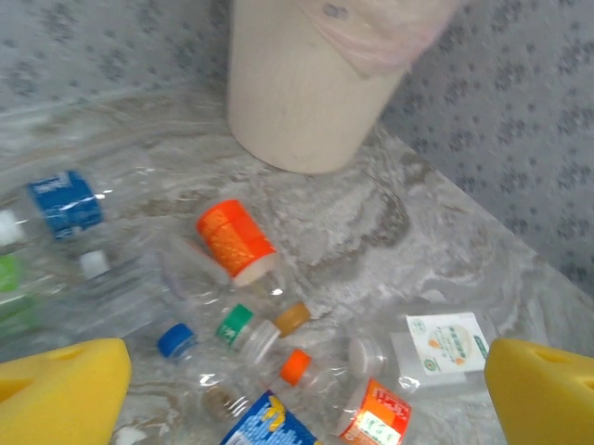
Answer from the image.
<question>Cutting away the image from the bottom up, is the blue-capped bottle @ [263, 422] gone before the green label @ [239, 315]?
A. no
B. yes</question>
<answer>B</answer>
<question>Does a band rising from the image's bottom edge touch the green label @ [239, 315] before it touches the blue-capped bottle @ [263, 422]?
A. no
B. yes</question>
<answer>A</answer>
